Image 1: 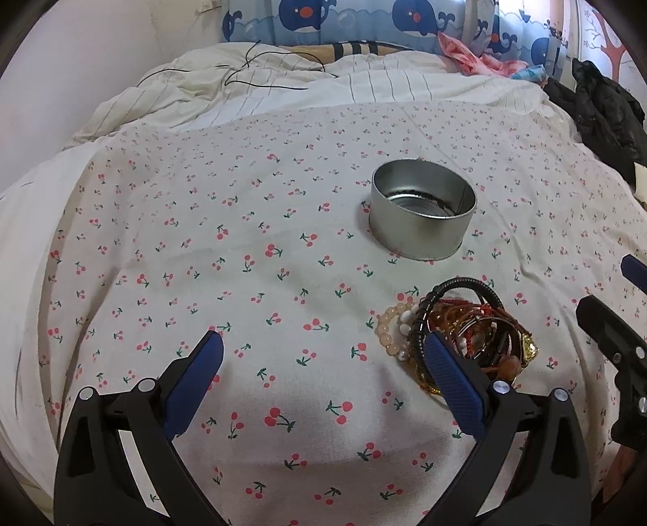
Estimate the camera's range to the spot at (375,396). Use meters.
The depth is 0.133 m.
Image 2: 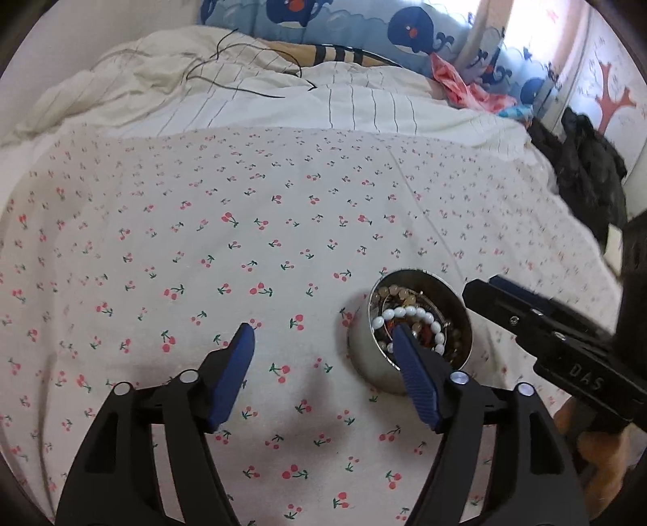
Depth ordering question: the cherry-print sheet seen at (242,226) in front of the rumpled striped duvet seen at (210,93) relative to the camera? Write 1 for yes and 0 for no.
1
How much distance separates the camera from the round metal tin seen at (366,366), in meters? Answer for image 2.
Its depth is about 0.175 m.
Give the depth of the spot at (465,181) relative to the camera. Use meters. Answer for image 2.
0.395 m, roughly.
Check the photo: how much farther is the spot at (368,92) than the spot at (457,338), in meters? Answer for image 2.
That's about 0.320 m.
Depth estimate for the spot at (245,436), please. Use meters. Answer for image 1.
Approximately 0.116 m.
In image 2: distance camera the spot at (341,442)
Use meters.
Roughly 0.148 m from the viewpoint.
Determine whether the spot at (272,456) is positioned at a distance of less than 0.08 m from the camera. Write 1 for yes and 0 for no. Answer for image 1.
0
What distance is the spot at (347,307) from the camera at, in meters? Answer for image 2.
Depth: 0.218 m.
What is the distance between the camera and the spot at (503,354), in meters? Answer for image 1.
0.128 m or so.
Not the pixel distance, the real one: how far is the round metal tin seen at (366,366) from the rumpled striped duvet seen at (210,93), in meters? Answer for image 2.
Close to 0.650 m.
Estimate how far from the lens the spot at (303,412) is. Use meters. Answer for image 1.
Close to 0.126 m.
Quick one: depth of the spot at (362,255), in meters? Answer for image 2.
It's 0.259 m away.
